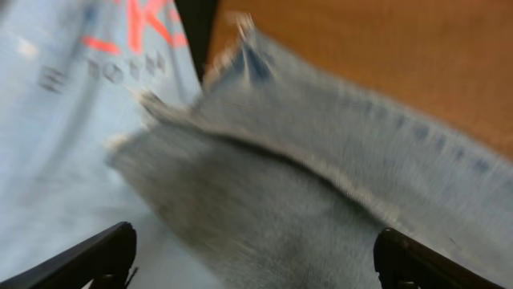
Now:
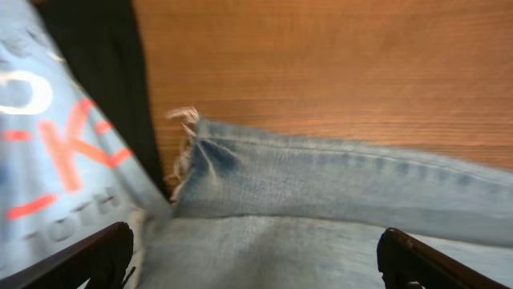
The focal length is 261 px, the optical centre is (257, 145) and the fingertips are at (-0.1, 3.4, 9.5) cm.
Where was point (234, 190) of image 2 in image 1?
[258, 97]
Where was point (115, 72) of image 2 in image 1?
out of view
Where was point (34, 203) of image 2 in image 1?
[103, 43]
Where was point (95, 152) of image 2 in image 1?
[161, 29]
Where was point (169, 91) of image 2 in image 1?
[238, 6]
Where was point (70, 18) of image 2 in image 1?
out of view
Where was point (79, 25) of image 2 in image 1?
out of view
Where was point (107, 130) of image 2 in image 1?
[175, 18]
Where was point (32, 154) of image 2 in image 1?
[115, 12]
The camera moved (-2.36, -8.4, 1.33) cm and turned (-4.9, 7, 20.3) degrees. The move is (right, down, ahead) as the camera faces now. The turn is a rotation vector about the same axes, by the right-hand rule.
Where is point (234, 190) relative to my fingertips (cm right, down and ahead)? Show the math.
In image 1: (258, 97)
Lens distortion: small
With the camera's turn undone = (258, 97) rotated by (4.9, -7, -20.3) degrees = (205, 82)
Disparity in y = 82 - 190 = -108 px
Pixels from centre = 82 - 145 = -63 px
Depth = (focal length × move down - pixels from centre × move ahead) / disparity = (261 × (-8.4) - (-63) × 1.33) / (-108) = (-2192.4 - (-83.79)) / (-108) = -2108.61 / (-108) = 19.5 cm
Right of the camera = (x - centre x) × depth / focal length = (234 - 257) × 19.5 / 261 = -1.7 cm
Down from the camera = (y - centre y) × depth / focal length = (190 - 145) × 19.5 / 261 = 3.4 cm
From the fingertips = (right, down, depth) - fingertips = (-1.7, 3.4, 19.5) - (-0.1, 3.4, 9.5) = (-1.6, 0.0, 10.0) cm
Between the fingers? no
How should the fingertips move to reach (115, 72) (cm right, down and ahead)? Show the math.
In image 1: out of view, so can't triangulate
Depth by eye ≈ 21.3 cm
Right of the camera = (x - centre x) × depth / focal length = (115 - 257) × 21.3 / 261 = -11.6 cm
Down from the camera = (y - centre y) × depth / focal length = (72 - 145) × 21.3 / 261 = -6.0 cm
From the fingertips = (right, down, depth) - fingertips = (-11.6, -6.0, 21.3) - (-0.1, 3.4, 9.5) = (-11.5, -9.4, 11.8) cm
Between the fingers? no
